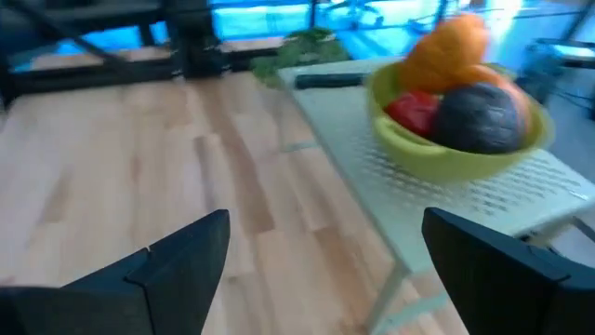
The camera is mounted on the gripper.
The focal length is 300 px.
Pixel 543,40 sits 3.249 metres from the camera.
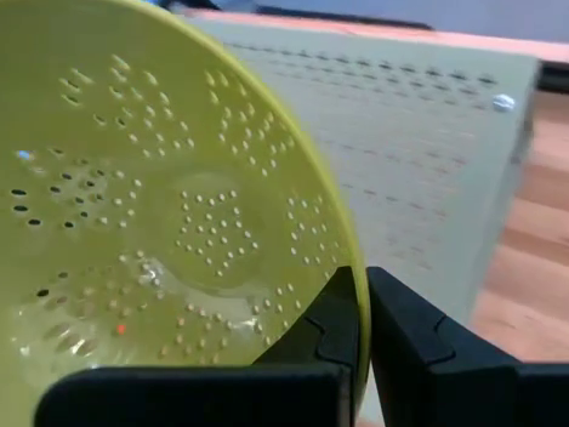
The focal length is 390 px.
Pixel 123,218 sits 0.160 metres from the camera.
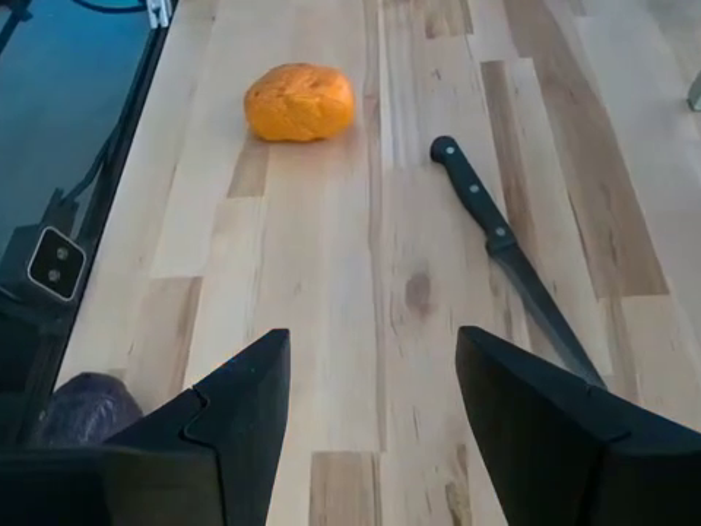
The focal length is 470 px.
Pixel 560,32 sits 0.424 metres from the camera.
